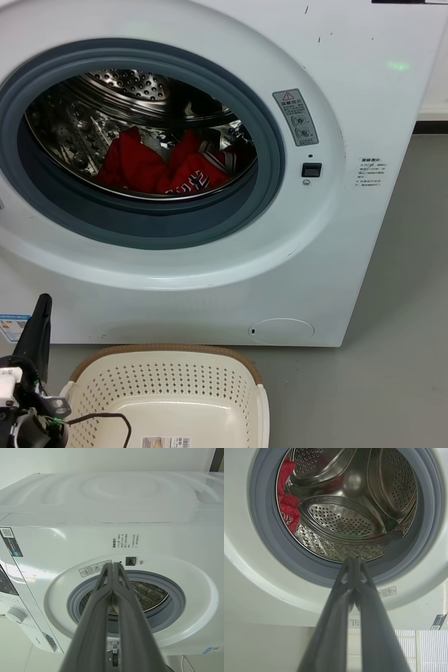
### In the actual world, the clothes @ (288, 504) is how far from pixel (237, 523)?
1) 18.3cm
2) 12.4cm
1

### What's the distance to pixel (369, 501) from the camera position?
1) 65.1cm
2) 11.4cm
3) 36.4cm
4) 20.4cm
1

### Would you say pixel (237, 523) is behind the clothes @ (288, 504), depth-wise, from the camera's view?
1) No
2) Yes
1

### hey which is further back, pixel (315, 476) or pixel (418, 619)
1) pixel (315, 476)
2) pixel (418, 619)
1

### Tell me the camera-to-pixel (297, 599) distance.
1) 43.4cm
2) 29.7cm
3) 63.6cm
1

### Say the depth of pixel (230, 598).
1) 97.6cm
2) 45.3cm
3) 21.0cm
2

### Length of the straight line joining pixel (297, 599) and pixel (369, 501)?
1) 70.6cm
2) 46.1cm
2

